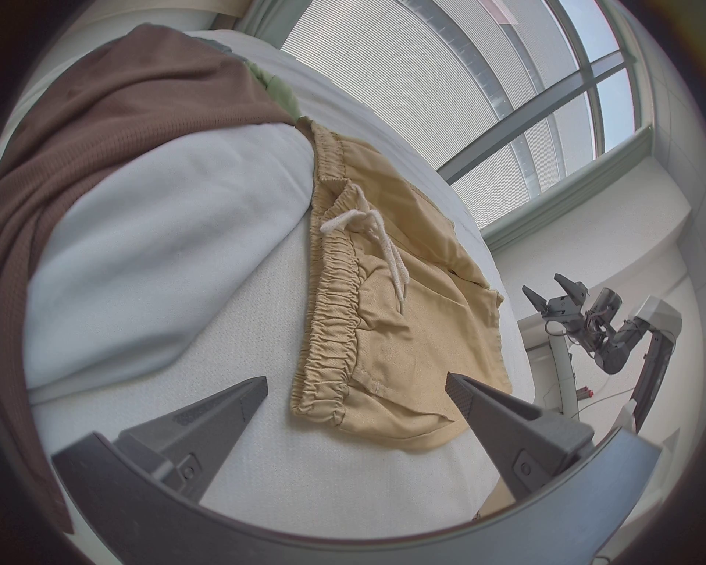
Give me the depth of the surface at x=474, y=305. A rough figure will do.
Answer: 340 mm
In three-dimensional space, how far apart are the surface at x=248, y=305 and the surface at x=394, y=288? A rough figure will do.
Answer: 117 mm
The surface at x=471, y=171 — depth? A rough figure will do.
Answer: 1167 mm
Camera-wise, the surface at x=394, y=288 or the surface at x=248, y=305, which is closer?
Answer: The surface at x=248, y=305
In this picture, how far from the camera is the surface at x=359, y=312? A rough figure will do.
Answer: 132 mm
please estimate depth for the surface at x=282, y=368
A rough figure will do.
Answer: 97 mm
Range to the surface at x=250, y=219? A rough figure will do.
Answer: 106 mm
